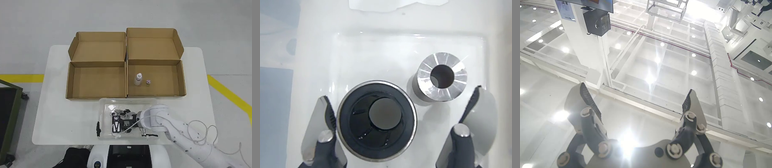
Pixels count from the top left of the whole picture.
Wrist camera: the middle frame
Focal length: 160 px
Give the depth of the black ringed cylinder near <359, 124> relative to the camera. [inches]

4.2 inches

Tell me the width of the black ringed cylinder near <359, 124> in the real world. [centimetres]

5.0 centimetres

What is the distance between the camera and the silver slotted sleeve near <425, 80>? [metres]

0.119 metres

